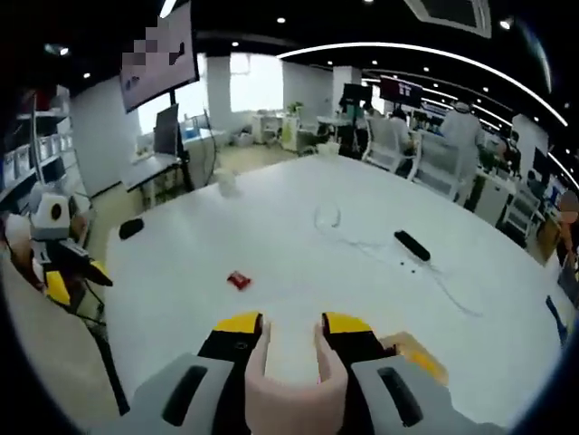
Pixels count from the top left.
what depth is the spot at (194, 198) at Roughly 61.4 centimeters.
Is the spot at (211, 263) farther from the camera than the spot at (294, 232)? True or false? False.
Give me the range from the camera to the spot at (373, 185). Roughly 72.1 centimeters.
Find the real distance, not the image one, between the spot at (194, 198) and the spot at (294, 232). Roughly 39.8 centimeters.
